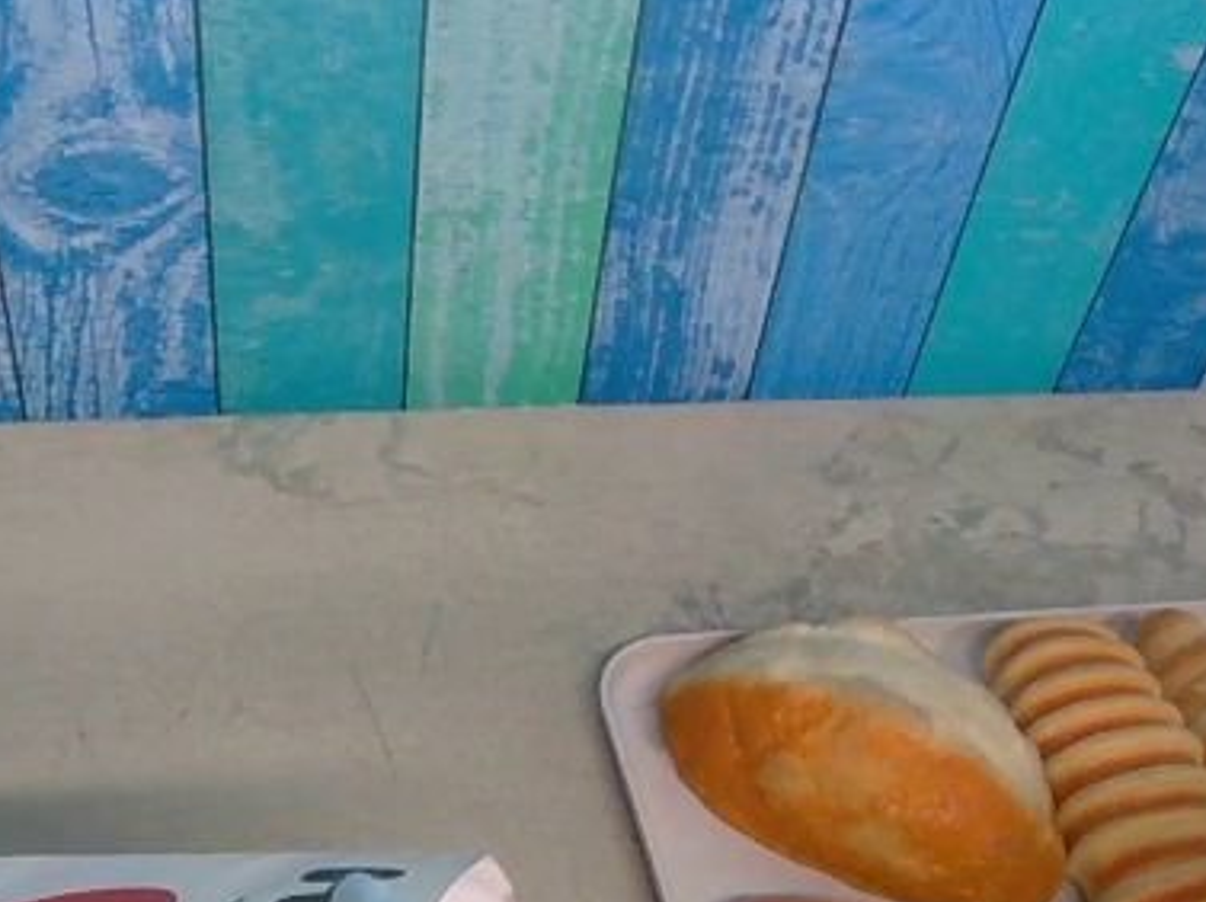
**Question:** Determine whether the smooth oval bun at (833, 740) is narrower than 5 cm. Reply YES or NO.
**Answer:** NO

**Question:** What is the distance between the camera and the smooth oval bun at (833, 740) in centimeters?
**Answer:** approx. 42.5 cm

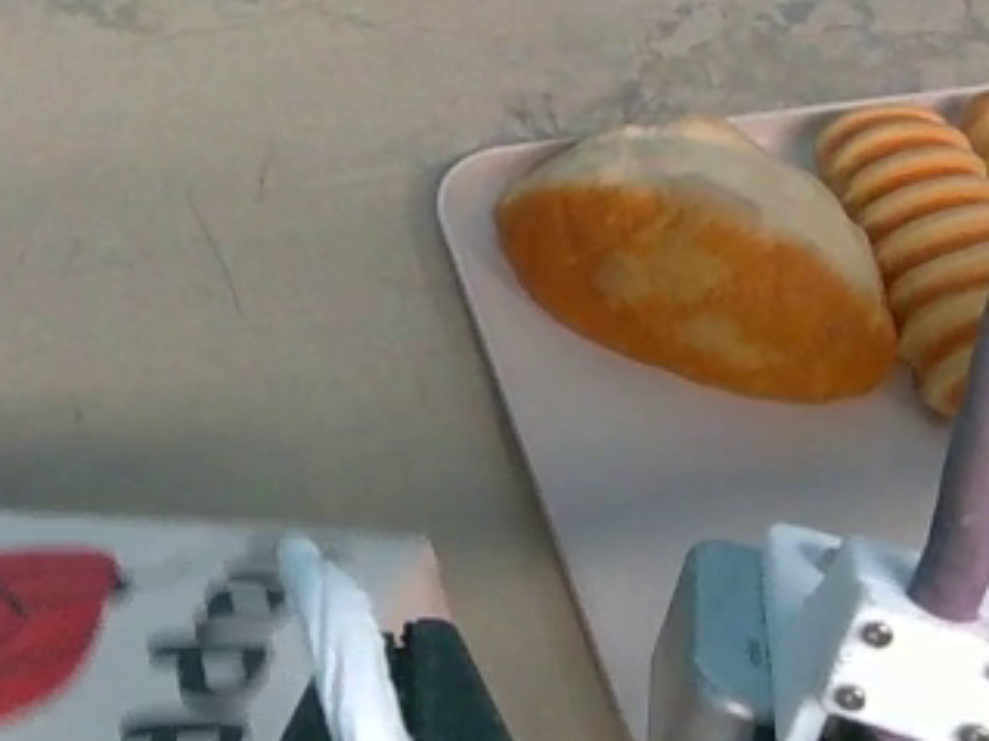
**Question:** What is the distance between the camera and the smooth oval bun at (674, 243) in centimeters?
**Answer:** approx. 41.5 cm

